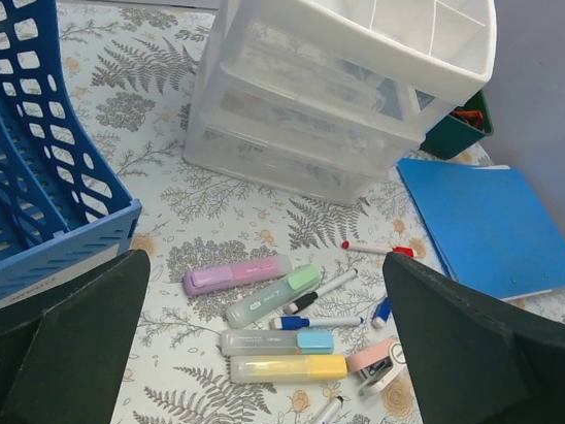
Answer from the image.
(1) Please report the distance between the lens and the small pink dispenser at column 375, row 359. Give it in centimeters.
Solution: Roughly 41.6 cm
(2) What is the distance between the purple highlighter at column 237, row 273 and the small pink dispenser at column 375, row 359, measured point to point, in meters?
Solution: Roughly 0.166 m
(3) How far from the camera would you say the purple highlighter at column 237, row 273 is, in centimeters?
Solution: Roughly 40.4 cm
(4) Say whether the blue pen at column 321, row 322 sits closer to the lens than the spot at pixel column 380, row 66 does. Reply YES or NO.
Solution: NO
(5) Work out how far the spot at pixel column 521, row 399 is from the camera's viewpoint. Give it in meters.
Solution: Roughly 0.071 m
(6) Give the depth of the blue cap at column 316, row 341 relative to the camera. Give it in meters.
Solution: Roughly 0.403 m
